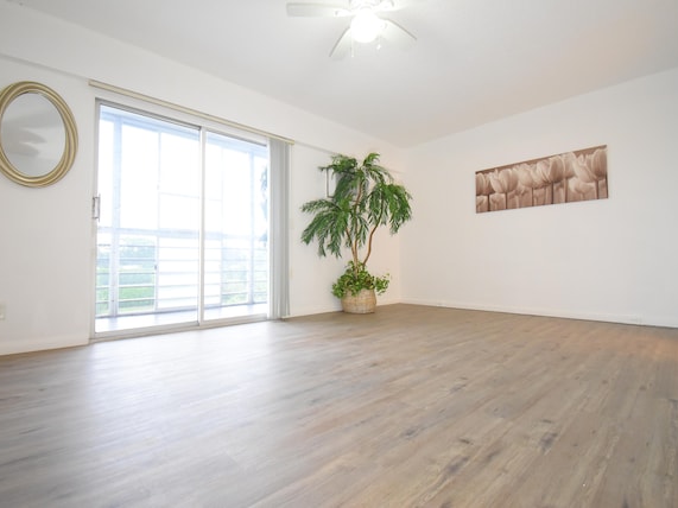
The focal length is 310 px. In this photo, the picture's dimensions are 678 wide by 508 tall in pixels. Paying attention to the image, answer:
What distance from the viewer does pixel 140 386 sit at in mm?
1782

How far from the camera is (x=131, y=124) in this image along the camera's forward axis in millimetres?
4412

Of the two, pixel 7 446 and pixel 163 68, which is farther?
pixel 163 68

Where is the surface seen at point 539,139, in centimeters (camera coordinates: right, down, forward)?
(276, -158, 433)

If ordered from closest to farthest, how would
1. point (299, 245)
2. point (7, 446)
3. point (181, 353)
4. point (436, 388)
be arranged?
point (7, 446) → point (436, 388) → point (181, 353) → point (299, 245)

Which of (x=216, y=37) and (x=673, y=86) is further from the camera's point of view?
(x=673, y=86)

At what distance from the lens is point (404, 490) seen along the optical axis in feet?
3.14

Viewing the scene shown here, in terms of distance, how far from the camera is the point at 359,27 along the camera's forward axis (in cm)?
251

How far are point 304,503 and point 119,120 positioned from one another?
528cm

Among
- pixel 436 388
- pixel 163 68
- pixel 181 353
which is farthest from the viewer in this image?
pixel 163 68

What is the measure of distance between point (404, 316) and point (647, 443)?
3.02 meters

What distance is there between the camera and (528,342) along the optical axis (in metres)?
2.80

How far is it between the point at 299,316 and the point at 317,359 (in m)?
1.97

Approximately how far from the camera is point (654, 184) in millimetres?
3536

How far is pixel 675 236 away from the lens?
11.2 ft

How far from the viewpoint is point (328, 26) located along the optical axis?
273 cm

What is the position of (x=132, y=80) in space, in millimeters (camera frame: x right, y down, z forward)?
(-1991, -1672, 2938)

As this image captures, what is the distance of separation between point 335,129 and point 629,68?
3.49 meters

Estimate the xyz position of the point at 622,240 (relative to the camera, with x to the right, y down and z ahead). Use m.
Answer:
(3.31, -0.16, 3.69)

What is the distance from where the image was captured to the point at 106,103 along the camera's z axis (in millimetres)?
2905

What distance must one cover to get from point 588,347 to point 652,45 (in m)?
3.00

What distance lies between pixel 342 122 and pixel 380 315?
2.96 m
